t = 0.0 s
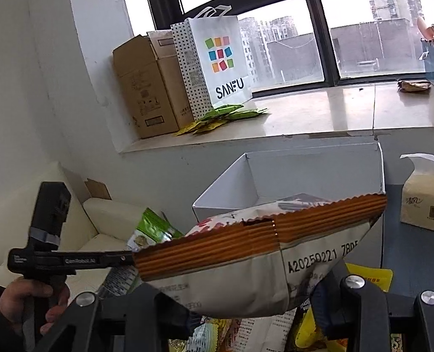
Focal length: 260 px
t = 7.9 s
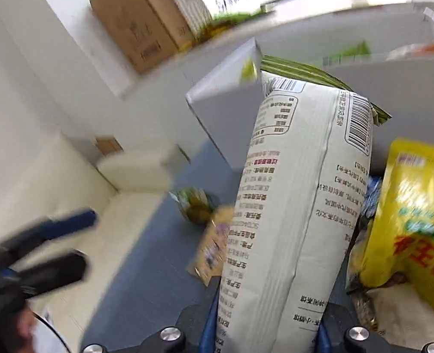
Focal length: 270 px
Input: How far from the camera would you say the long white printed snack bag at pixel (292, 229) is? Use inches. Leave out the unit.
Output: 3.2
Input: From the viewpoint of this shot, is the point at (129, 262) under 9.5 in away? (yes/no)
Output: no
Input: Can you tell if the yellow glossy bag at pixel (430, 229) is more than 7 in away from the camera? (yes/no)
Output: no
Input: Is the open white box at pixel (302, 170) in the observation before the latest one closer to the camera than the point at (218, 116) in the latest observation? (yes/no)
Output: no
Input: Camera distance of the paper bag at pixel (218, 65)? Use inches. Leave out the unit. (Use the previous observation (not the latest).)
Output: 37.9
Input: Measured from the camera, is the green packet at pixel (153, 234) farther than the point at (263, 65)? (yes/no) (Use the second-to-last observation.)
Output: no
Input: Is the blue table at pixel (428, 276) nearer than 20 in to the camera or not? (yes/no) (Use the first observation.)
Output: yes
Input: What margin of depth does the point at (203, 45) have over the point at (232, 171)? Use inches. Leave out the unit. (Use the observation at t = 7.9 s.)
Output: 10.5
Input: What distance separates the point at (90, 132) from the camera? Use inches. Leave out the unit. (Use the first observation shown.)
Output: 42.1
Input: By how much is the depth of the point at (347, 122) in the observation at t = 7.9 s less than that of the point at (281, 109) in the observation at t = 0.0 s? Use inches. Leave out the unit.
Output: 27.8
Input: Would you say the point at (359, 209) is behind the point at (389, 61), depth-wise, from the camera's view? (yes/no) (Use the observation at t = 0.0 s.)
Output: no
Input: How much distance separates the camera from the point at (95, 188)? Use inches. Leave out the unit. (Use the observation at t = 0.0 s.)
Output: 52.3
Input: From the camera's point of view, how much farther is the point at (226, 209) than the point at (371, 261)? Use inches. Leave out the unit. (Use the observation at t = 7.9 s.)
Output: 5.2
